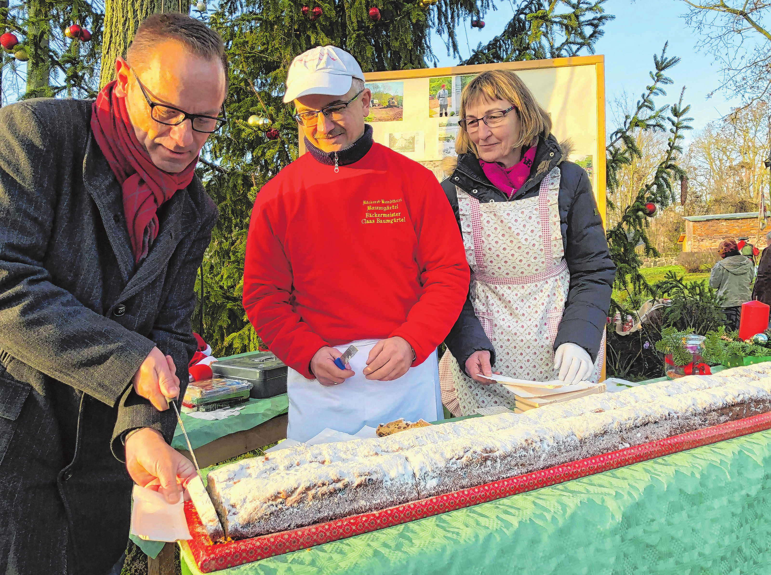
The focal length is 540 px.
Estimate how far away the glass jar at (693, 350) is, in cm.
239.1
